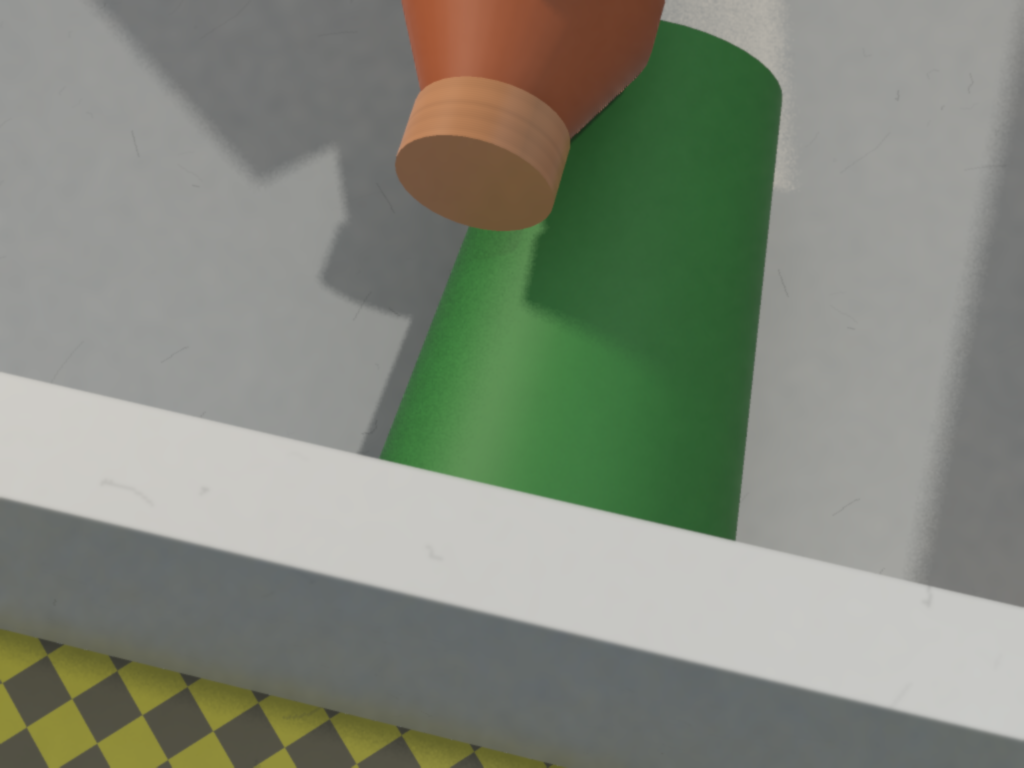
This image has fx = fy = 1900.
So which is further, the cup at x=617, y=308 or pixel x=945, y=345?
Pixel x=945, y=345
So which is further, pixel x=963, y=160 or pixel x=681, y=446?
Pixel x=963, y=160
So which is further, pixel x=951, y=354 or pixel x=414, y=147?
Pixel x=951, y=354
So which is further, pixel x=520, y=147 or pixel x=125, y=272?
Pixel x=125, y=272
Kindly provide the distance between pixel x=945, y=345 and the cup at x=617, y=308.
4.2in
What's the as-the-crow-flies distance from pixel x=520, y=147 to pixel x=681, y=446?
2.7in
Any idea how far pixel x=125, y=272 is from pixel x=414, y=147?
5.2in
